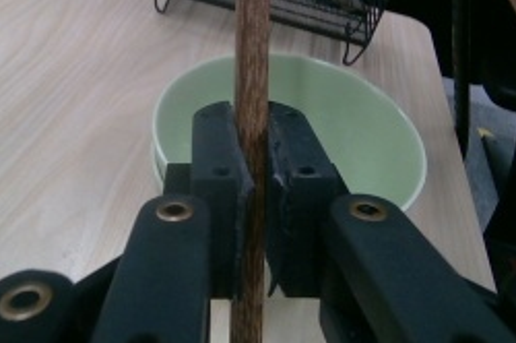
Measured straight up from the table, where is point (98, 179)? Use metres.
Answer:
0.000 m
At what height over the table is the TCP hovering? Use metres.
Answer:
0.138 m
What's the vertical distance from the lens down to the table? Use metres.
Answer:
0.214 m
